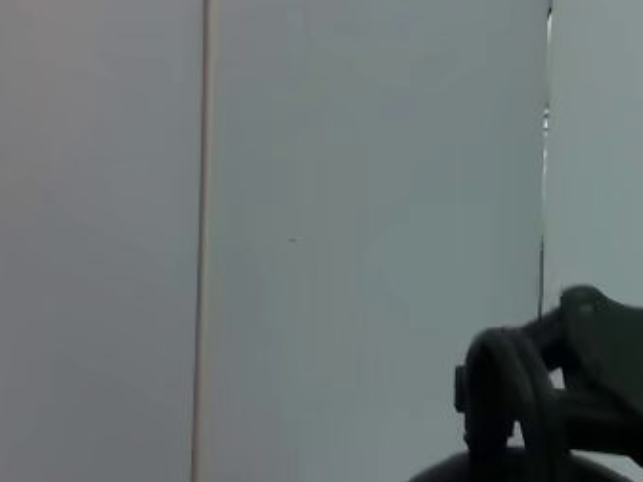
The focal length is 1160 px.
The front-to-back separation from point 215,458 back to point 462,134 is 18.6 centimeters.
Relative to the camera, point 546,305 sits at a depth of 95.4 centimeters.
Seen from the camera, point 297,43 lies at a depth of 70.0 centimeters.
